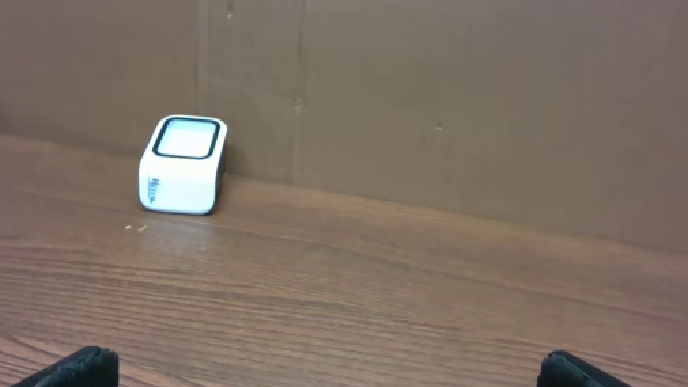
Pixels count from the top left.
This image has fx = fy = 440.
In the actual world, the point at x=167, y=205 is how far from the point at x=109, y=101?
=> 10.1 inches
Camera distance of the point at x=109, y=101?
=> 26.1 inches
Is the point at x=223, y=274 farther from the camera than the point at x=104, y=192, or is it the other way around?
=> the point at x=104, y=192
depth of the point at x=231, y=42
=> 23.5 inches
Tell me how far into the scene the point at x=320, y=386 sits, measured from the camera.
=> 12.5 inches
